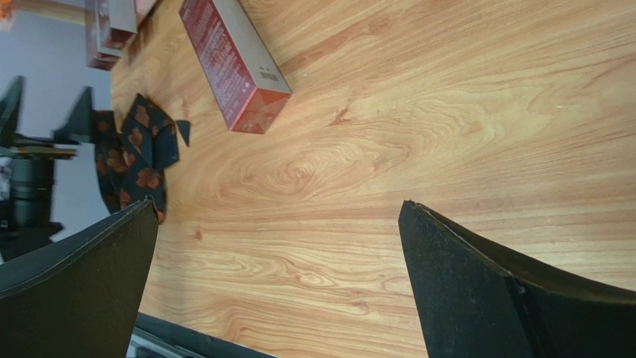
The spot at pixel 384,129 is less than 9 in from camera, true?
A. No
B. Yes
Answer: A
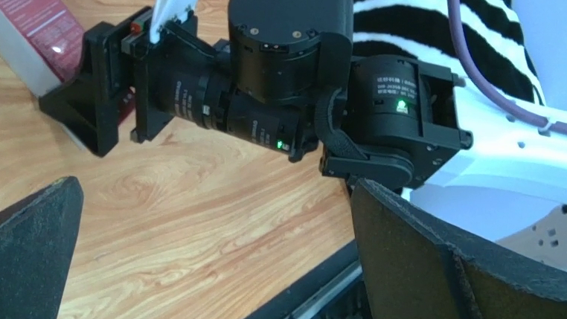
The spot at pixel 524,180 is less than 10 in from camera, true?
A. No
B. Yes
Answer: A
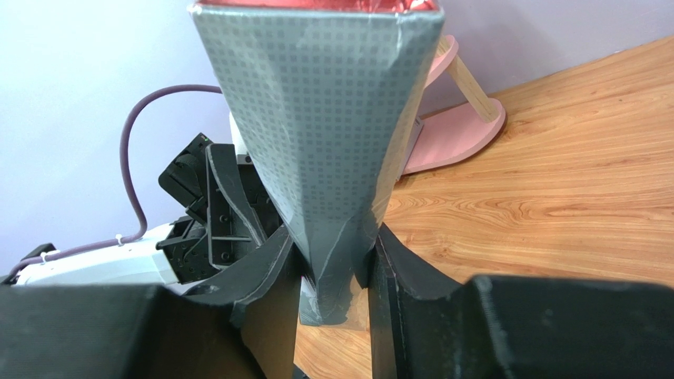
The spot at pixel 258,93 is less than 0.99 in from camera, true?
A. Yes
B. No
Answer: B
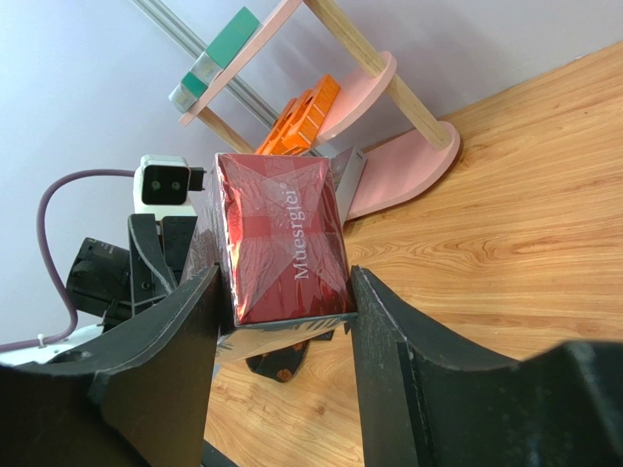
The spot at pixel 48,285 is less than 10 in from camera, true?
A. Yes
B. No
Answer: B
